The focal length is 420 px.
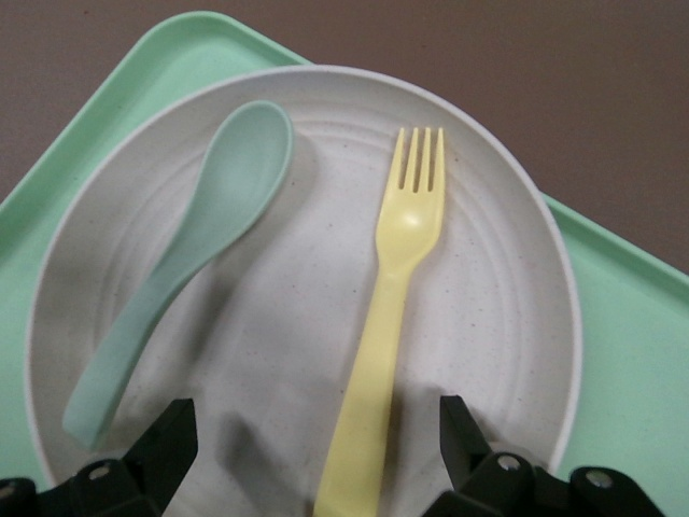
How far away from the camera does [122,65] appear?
0.194 metres

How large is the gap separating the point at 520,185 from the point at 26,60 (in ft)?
0.847

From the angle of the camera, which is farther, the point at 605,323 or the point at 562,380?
the point at 605,323

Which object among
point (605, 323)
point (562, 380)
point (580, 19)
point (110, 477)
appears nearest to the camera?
point (110, 477)

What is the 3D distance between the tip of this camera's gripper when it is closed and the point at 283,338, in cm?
3.2

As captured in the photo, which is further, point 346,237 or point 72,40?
point 72,40

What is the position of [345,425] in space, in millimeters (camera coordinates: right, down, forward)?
(-1, 59, 147)

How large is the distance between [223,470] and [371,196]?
12.3cm

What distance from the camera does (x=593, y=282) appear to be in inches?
6.26

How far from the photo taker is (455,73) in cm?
18.9

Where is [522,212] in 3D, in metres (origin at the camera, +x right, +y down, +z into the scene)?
(0.062, -0.017, 0.148)

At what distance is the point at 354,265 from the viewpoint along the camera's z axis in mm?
169

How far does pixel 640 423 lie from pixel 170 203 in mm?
201

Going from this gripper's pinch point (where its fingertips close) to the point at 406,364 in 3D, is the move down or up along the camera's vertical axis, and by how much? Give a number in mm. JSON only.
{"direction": "up", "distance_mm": 20}

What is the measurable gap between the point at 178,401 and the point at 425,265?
0.105m

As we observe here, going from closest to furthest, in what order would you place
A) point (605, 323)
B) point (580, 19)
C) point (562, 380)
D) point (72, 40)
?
point (562, 380) < point (605, 323) < point (580, 19) < point (72, 40)

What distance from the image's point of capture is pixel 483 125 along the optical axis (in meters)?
0.182

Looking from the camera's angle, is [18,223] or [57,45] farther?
[57,45]

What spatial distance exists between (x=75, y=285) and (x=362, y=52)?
6.41 inches

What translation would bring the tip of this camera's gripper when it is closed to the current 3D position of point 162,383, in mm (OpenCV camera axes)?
(-64, -10, 4)

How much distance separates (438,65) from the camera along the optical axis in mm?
191

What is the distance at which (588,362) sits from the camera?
6.01 inches

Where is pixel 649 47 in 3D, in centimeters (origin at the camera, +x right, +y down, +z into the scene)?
(13.2, -9.3, 18.0)

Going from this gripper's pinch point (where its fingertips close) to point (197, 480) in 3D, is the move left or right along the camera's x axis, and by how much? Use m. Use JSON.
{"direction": "left", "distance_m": 0.046}

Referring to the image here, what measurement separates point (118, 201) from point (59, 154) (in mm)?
50

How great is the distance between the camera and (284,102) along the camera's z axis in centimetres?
17.2

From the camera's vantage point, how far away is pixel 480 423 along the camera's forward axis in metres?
0.150
